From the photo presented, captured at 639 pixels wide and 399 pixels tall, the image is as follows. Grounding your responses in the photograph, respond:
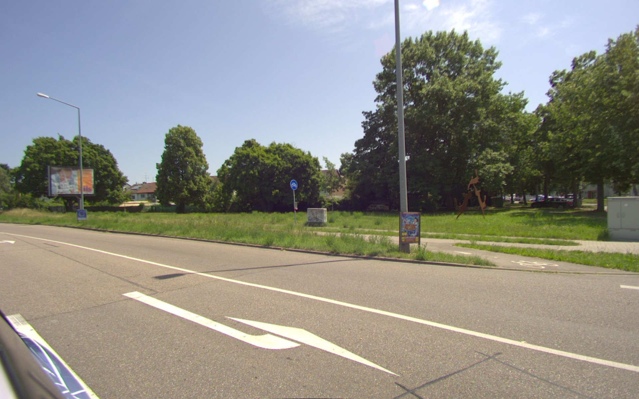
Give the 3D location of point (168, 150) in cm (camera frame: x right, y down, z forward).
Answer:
(-2513, -797, 5704)

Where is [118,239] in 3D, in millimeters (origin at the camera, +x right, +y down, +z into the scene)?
(-9883, 2002, 16728)

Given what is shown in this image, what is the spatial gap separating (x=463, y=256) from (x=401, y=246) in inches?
98.1

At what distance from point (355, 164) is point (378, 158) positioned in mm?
2816

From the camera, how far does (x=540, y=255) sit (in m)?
8.94

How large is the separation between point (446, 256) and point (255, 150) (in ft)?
128

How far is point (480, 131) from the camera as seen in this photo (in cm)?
4019

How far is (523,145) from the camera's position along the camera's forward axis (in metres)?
39.9

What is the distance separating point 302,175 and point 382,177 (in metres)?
12.3

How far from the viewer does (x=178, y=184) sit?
2186 inches

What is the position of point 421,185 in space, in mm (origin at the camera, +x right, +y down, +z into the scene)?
(11076, -1351, 34532)

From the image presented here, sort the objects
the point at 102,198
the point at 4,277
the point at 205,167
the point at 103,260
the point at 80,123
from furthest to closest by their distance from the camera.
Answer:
1. the point at 102,198
2. the point at 205,167
3. the point at 80,123
4. the point at 103,260
5. the point at 4,277

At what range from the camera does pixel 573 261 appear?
8.12 metres

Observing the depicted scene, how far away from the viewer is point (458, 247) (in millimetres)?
11091

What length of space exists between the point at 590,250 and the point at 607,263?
294cm

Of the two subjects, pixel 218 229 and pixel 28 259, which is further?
pixel 218 229

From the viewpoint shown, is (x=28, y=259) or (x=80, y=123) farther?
(x=80, y=123)

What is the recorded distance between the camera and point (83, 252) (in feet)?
37.5

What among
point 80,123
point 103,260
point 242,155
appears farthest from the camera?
point 242,155

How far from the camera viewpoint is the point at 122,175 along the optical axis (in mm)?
71735

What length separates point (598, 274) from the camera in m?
6.93

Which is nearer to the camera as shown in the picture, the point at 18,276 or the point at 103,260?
the point at 18,276

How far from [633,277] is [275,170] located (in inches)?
1587
